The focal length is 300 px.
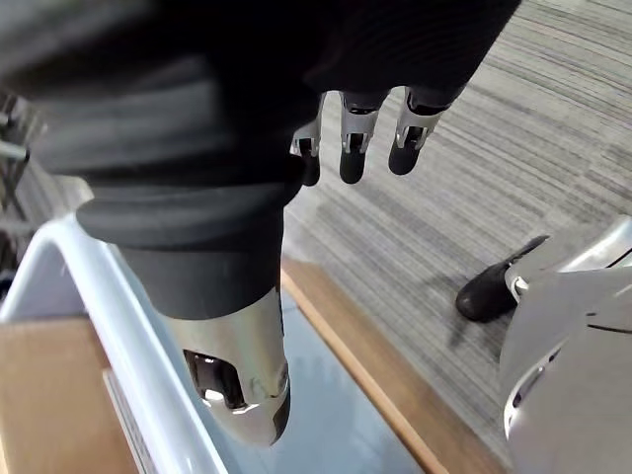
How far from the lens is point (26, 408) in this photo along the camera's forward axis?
0.513 feet

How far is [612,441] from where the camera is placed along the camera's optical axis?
0.109 metres

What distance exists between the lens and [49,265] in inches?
10.48

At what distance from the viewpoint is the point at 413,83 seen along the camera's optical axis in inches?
2.77

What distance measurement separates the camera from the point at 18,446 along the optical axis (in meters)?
0.142

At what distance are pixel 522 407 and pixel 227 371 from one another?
0.176 m

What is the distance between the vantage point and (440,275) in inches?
22.41

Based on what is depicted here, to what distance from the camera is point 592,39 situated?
510 millimetres

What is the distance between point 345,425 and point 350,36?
35.4cm

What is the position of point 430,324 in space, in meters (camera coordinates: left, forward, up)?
(-0.230, 0.567, -0.146)

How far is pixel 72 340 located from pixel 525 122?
0.705 metres

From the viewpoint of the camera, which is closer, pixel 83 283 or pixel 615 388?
pixel 615 388

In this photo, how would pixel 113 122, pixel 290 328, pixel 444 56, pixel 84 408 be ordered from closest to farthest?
pixel 113 122
pixel 444 56
pixel 84 408
pixel 290 328

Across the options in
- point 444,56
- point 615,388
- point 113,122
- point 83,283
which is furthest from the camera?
point 83,283

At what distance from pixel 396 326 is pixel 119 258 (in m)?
0.503

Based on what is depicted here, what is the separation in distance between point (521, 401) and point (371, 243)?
48.3 cm

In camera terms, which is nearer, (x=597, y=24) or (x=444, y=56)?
(x=444, y=56)

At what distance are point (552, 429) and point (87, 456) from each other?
0.231 m

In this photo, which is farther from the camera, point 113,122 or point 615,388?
point 615,388

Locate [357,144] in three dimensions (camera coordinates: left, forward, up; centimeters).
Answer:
(-2.7, 16.6, 5.7)

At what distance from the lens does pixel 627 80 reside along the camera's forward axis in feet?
1.576

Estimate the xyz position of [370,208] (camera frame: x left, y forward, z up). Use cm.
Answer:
(-13.5, 64.9, 8.3)

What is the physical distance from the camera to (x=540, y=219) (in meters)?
0.511
